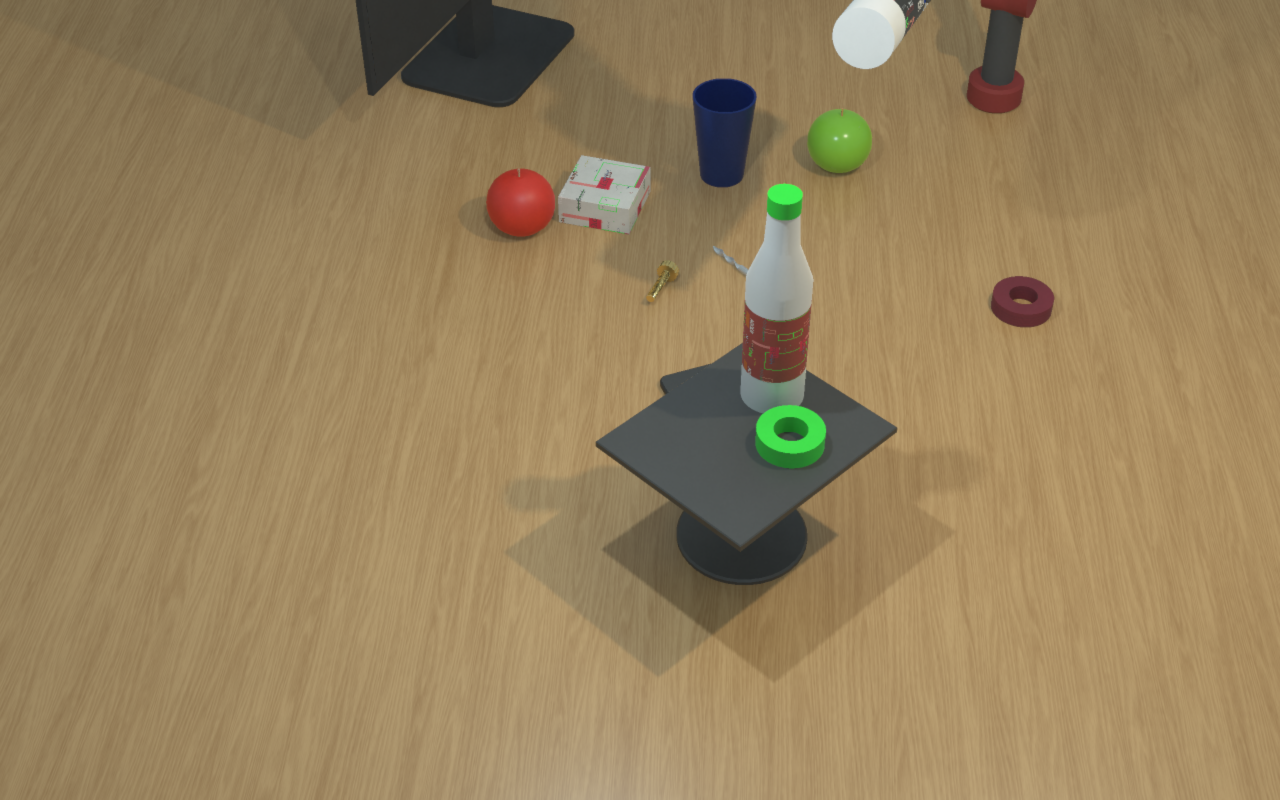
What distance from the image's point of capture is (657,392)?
6.009ft

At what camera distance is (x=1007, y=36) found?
2.153 metres

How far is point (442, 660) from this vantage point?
1.568 meters

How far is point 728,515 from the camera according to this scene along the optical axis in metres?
1.507

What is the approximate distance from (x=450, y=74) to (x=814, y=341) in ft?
2.268

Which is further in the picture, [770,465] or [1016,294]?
[1016,294]

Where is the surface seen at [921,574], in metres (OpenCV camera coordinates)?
(0.269, 0.167, 1.642)

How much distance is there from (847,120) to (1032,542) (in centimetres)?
64.2

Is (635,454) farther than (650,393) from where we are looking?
No

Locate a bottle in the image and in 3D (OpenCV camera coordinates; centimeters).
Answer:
(777,309), at (12.1, -8.0, 151.5)

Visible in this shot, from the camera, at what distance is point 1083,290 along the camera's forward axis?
6.410 ft

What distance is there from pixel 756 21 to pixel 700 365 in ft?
2.378

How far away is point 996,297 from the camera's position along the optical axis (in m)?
1.915

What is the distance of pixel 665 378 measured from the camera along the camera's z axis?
6.022ft

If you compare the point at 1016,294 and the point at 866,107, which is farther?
the point at 866,107

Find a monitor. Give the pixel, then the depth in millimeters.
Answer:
(462, 52), 2304 millimeters

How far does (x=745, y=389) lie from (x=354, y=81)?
0.928 m

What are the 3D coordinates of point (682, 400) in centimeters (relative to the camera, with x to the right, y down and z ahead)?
(4.0, 0.0, 161.6)

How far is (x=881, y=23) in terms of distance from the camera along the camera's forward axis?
1590mm
